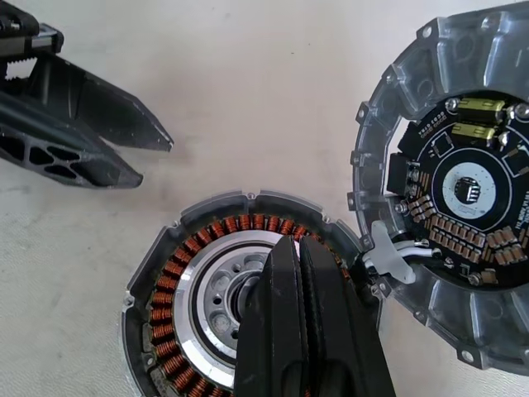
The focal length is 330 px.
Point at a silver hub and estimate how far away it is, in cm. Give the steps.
Location: (198, 281)
Opposite edges: (195, 368), (238, 232)
Size in pixels = sqrt((238 - 195)^2 + (368 - 232)^2) = 143 px
Real size ≈ 5.2 cm
Distance = focal length * real size / size in pixels = 330 * 5.2 / 143 = 12.0 cm
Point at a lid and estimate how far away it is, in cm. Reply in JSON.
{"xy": [463, 191], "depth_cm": 9.1}
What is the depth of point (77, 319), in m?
0.135
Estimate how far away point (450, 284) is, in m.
0.093
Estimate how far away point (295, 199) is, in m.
0.138
